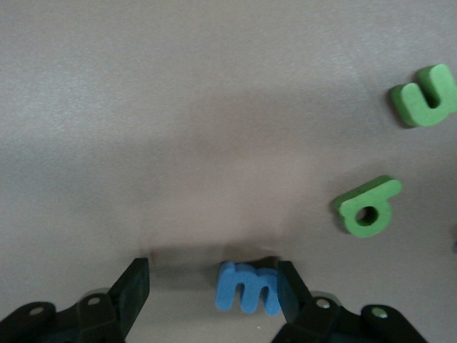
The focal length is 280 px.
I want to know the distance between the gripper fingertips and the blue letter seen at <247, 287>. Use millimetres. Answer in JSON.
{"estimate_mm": 28}

